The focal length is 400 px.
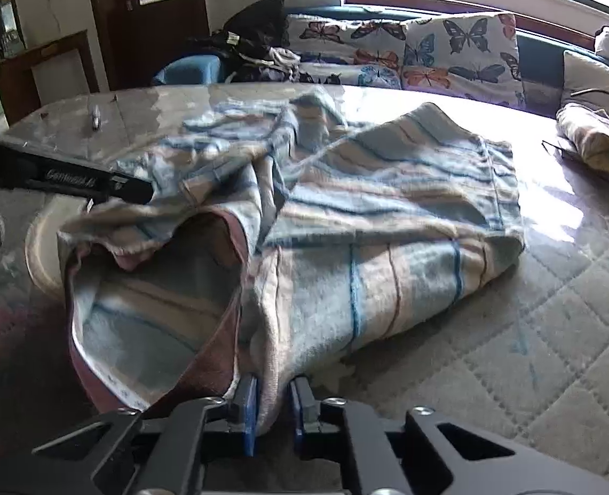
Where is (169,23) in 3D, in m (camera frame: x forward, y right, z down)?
(2.182, -0.832, -1.480)

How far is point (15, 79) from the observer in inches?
90.50

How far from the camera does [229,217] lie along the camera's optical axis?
0.199 metres

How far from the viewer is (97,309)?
180mm

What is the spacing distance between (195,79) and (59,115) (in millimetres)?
888

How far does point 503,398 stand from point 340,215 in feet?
0.458

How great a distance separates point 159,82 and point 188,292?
58.45 inches

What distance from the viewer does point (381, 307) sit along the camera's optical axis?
19.4cm

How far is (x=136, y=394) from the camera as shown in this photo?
151 millimetres

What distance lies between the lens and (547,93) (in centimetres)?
157.7

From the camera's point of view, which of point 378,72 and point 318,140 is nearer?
point 318,140

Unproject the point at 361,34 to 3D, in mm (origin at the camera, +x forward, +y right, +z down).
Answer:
(1663, 282, -999)

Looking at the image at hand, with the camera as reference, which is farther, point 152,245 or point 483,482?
point 152,245

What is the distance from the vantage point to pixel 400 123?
375mm

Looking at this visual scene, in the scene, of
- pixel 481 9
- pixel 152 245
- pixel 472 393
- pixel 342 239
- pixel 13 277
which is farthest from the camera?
pixel 481 9

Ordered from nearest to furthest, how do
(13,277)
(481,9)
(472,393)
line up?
(472,393) → (13,277) → (481,9)

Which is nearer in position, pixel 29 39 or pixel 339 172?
pixel 339 172

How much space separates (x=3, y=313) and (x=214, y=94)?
1.557ft

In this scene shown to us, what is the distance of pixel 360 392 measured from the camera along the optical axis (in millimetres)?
180

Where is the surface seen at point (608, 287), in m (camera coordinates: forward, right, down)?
(0.230, 0.228, 0.022)

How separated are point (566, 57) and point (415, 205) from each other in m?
1.918

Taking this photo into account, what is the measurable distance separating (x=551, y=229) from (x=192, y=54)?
1.714 metres

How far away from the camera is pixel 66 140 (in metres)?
0.495
